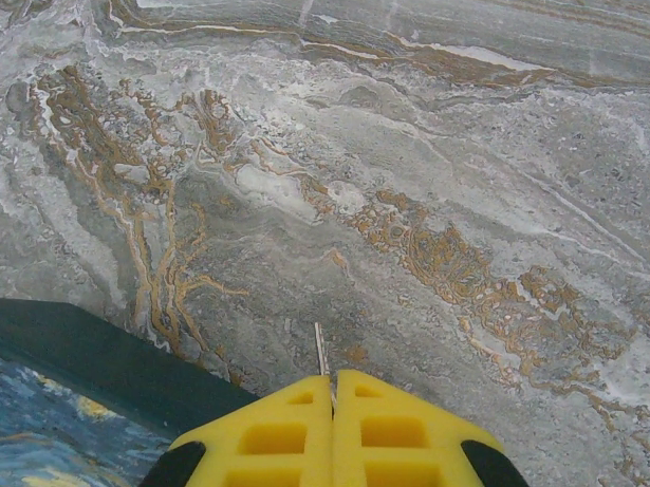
[request] Can you tell how far the spot at pixel (468, 321) is from the camera? I need it in centimeters. Tell me briefly.
[reply] 16.7 centimeters.
[request] Distance between the spot at pixel (7, 44) and the spot at pixel (10, 241) please
I need it in centimeters. Tell me briefly.
[reply] It comes to 9.5 centimeters.
[request] Tell me how far it is between the spot at pixel (4, 399) and the spot at pixel (77, 170). I need it in centimeters. Tell me briefly.
[reply] Best guess: 11.3 centimeters.
[request] Work out how far the spot at pixel (4, 399) is from the camera's viewpoint. I need it in centimeters. Tell me briefly.
[reply] Looks like 9.7 centimeters.
